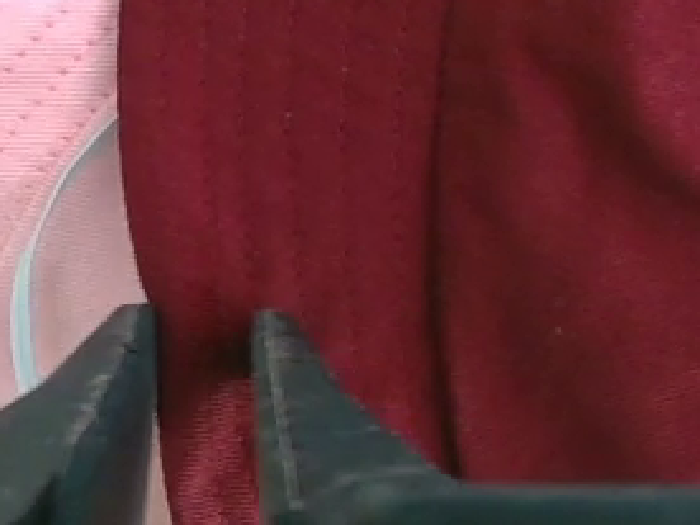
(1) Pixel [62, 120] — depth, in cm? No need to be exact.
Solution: 16 cm
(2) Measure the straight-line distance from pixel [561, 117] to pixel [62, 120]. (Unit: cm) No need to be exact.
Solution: 8 cm
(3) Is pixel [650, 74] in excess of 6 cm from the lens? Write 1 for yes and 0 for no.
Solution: 1
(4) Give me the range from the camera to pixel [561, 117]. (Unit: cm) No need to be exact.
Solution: 15 cm
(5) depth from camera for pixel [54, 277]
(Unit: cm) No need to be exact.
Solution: 16 cm
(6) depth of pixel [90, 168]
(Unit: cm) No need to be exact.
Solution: 16 cm
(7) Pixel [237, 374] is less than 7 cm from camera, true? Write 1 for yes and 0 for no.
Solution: 0
